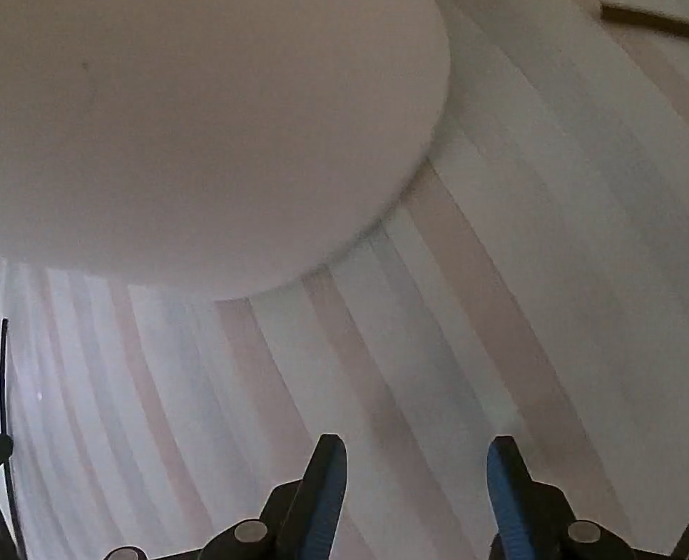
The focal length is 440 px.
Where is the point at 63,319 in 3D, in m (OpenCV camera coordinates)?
(-0.171, 0.017, 0.224)

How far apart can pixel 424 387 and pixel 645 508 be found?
0.255ft

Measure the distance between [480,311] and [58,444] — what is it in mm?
264

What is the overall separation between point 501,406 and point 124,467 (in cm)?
18.2

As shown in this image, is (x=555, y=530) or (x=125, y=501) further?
(x=125, y=501)

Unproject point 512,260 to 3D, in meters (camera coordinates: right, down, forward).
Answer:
(0.048, -0.006, 0.119)

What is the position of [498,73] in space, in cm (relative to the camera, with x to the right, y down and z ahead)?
(4.9, -7.2, 13.0)

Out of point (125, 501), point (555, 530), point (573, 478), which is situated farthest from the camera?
point (125, 501)

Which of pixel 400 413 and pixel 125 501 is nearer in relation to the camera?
pixel 400 413

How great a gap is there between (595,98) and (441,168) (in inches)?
2.22

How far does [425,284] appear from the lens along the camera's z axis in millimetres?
130

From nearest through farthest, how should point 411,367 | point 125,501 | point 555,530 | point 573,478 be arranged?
point 555,530
point 573,478
point 411,367
point 125,501

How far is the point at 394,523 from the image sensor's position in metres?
0.122

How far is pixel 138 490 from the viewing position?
17.9cm

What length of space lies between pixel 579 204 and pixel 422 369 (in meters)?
0.068

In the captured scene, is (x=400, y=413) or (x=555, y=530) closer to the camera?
(x=555, y=530)

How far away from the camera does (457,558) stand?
11.2cm

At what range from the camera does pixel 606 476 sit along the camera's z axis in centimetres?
9.7

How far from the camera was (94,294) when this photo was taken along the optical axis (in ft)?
0.684

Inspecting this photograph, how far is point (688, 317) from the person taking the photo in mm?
93

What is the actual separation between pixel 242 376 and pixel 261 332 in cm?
1.8

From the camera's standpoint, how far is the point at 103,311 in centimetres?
20.3

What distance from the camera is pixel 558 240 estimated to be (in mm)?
114
